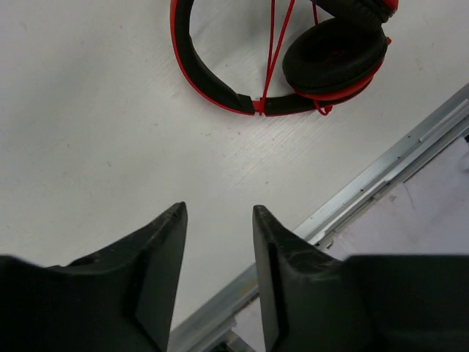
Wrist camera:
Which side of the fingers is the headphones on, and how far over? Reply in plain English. The arm's lateral step to align the jaws with the headphones is 3.7 inches right.
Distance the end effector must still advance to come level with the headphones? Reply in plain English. The approach depth from the fingertips to the headphones is about 5.9 inches.
